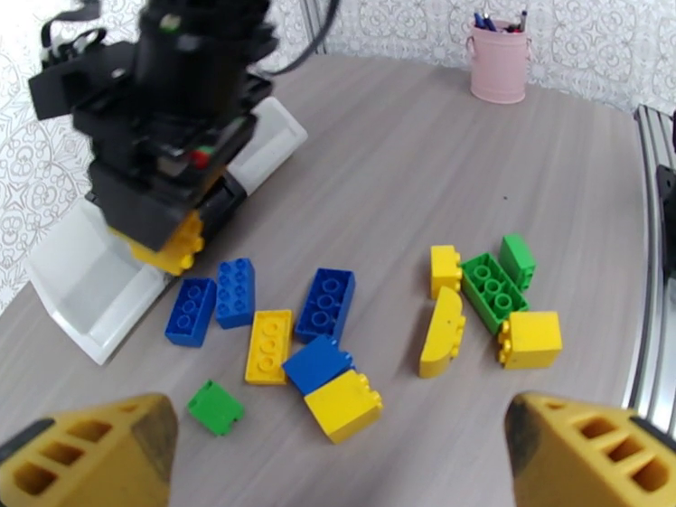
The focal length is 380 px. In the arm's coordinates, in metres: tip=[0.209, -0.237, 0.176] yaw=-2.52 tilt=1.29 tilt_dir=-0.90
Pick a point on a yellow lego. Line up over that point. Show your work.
Yellow lego: pixel (530, 338)
Where the gripper would land: (378, 495)
Gap right in the picture ≈ 0.117 m
Gap up in the picture ≈ 0.087 m
Picture right, in the arm's axes = (cos(yaw), sin(yaw)) = (cos(-2.52), sin(-2.52)) = (-0.813, -0.582)
Picture up, in the arm's axes = (-sin(yaw), cos(yaw)) = (0.582, -0.813)
Move = gap right × picture right + gap up × picture up = 0.117 × (-0.813, -0.582) + 0.087 × (0.582, -0.813) = (-0.044, -0.139) m
Target = tip + move = (0.209, -0.237) + (-0.044, -0.139) = (0.165, -0.376) m
Distance to move = √((-0.044)² + (-0.139)²) = 0.146 m
Lined up already (within 0.02 m)? 0.146 ≥ 0.02, so no
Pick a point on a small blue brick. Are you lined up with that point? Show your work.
Small blue brick: pixel (236, 275)
Where the gripper would land: (378, 495)
Gap right in the picture ≈ -0.113 m
Gap up in the picture ≈ 0.193 m
Picture right, in the arm's axes = (cos(yaw), sin(yaw)) = (cos(-2.52), sin(-2.52)) = (-0.813, -0.582)
Picture up, in the arm's axes = (-sin(yaw), cos(yaw)) = (0.582, -0.813)
Move = gap right × picture right + gap up × picture up = -0.113 × (-0.813, -0.582) + 0.193 × (0.582, -0.813) = (0.204, -0.091) m
Target = tip + move = (0.209, -0.237) + (0.204, -0.091) = (0.413, -0.328) m
Distance to move = √(0.204² + (-0.091)²) = 0.223 m
Lined up (within 0.02 m)? 0.223 ≥ 0.02, so no
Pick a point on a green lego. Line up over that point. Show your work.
Green lego: pixel (490, 290)
Where the gripper would land: (378, 495)
Gap right in the picture ≈ 0.105 m
Gap up in the picture ≈ 0.150 m
Picture right, in the arm's axes = (cos(yaw), sin(yaw)) = (cos(-2.52), sin(-2.52)) = (-0.813, -0.582)
Picture up, in the arm's axes = (-sin(yaw), cos(yaw)) = (0.582, -0.813)
Move = gap right × picture right + gap up × picture up = 0.105 × (-0.813, -0.582) + 0.150 × (0.582, -0.813) = (0.002, -0.183) m
Target = tip + move = (0.209, -0.237) + (0.002, -0.183) = (0.211, -0.420) m
Distance to move = √(0.002² + (-0.183)²) = 0.183 m
Lined up already (within 0.02 m)? 0.183 ≥ 0.02, so no
